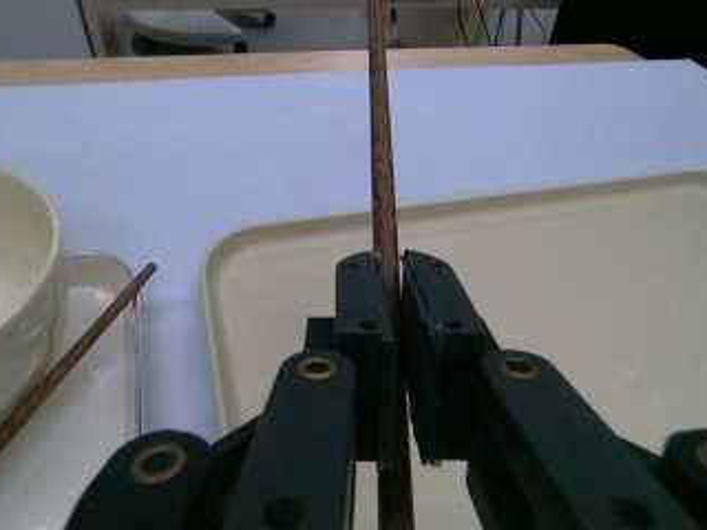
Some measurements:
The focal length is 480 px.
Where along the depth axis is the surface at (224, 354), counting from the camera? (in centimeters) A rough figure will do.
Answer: 21 centimeters
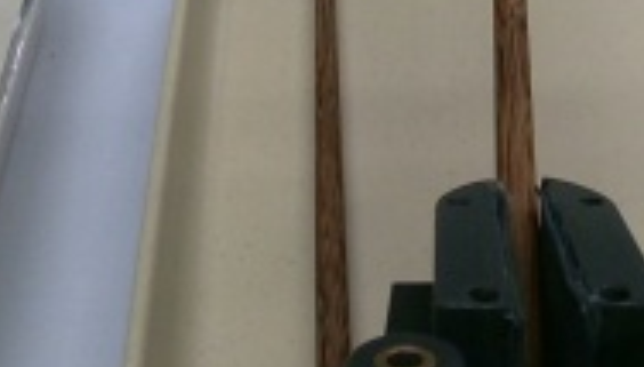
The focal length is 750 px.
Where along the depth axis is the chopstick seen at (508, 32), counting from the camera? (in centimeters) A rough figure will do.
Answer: 12 centimeters
